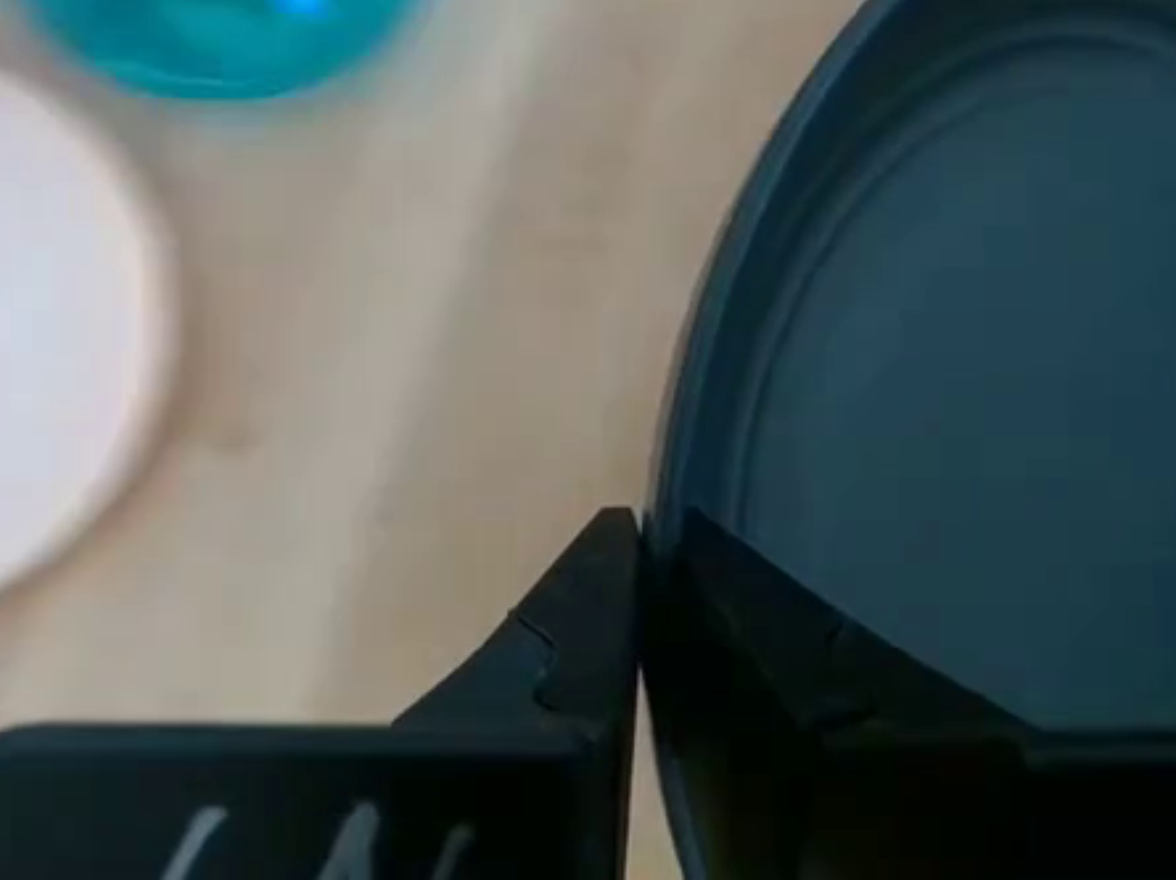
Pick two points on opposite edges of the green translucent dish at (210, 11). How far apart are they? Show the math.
Actual span ≈ 12.7 cm
Edges: (35, 14), (403, 14)
Span in pixels = 403 − 35 = 368 px
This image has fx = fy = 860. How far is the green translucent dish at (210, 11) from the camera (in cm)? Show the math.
Distance from the camera = focal length × actual span / span in pixels = 860 × 12.7 / 368 = 29.7 cm
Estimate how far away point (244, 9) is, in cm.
31.1
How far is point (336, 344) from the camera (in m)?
0.298
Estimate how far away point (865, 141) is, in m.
0.109
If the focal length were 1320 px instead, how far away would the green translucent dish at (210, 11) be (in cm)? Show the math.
Distance from the camera = focal length × actual span / span in pixels = 1320 × 12.7 / 368 = 45.6 cm
